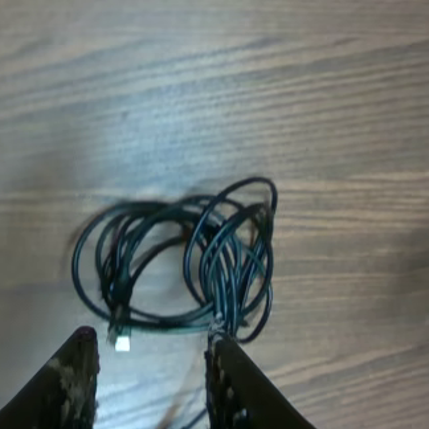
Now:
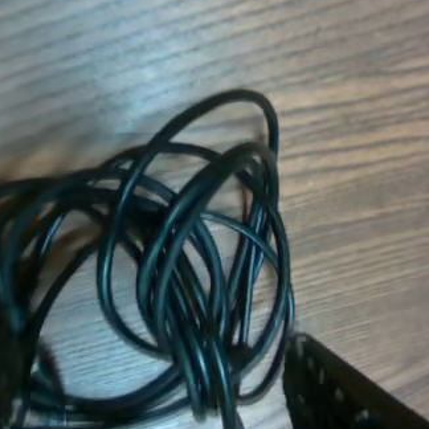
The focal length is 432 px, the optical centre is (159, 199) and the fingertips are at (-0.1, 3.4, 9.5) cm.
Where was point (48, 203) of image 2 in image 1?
[153, 215]
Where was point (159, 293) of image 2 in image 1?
[211, 266]
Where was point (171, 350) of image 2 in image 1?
[210, 297]
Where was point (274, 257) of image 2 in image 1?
[264, 270]
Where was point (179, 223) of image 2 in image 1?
[224, 234]
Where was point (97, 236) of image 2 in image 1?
[171, 239]
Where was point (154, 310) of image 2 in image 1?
[206, 275]
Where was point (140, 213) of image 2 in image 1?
[208, 226]
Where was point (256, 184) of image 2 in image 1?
[261, 226]
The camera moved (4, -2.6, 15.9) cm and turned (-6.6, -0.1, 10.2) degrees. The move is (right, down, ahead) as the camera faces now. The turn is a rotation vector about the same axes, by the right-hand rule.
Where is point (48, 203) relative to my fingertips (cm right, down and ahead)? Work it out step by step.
Match in image 1: (153, 215)
Lens distortion: small
Corrected for the turn = (153, 215) rotated by (6.6, 0.1, -10.2) degrees = (152, 166)
Disparity in x = 152 − 48 = 104 px
Pixels from centre = 152 − 159 = -7 px
Depth = (focal length × move right − pixels from centre × move ahead) ÷ disparity = (432 × 4 − (-7) × 15.9) ÷ 104 = (1728 − (-111.3)) ÷ 104 = 1839.3 ÷ 104 = 17.7 cm
Right of the camera = (x − centre x) × depth ÷ focal length = (48 − 159) × 17.7 ÷ 432 = -4.5 cm
Down from the camera = (y − centre y) × depth ÷ focal length = (203 − 199) × 17.7 ÷ 432 = 0.2 cm
Offset = (right, down, depth) − fingertips = (-4.5, 0.2, 17.7) − (-0.1, 3.4, 9.5) = (-4.4, -3.2, 8.2) cm
Between the fingers? no
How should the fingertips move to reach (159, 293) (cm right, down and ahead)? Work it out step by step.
Match in image 1: (211, 266)
Lens distortion: small
Corrected for the turn = (211, 266) rotated by (6.6, 0.1, -10.2) degrees = (218, 206)
Disparity in y = 206 − 293 = -87 px
Pixels from centre = 206 − 199 = 7 px
Depth = (focal length × move down − pixels from centre × move ahead) ÷ disparity = (432 × (-2.6) − 7 × 15.9) ÷ (-87) = (-1123.2 − 111.3) ÷ (-87) = -1234.5 ÷ (-87) = 14.2 cm
Right of the camera = (x − centre x) × depth ÷ focal length = (159 − 159) × 14.2 ÷ 432 = 0.0 cm
Down from the camera = (y − centre y) × depth ÷ focal length = (293 − 199) × 14.2 ÷ 432 = 3.1 cm
Offset = (right, down, depth) − fingertips = (0.0, 3.1, 14.2) − (-0.1, 3.4, 9.5) = (0.1, -0.3, 4.7) cm
Between the fingers? no
